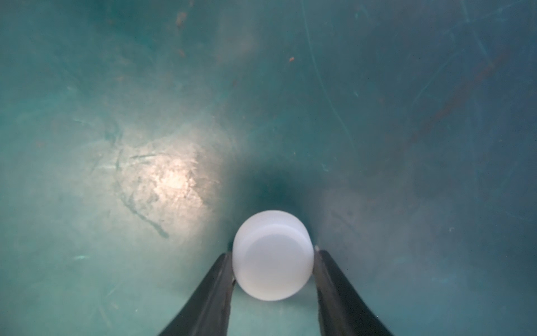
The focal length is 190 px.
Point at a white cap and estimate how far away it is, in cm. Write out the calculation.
Position in the image: (273, 246)
Endpoints: (232, 255), (313, 255)
Apparent span = 313 - 232 = 81 px
True span ≈ 3.9 cm
Distance from the camera = focal length × true span / apparent span = 190 × 3.9 / 81 = 9.1 cm
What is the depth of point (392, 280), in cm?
11.3
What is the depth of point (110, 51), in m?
0.079
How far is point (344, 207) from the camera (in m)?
0.101
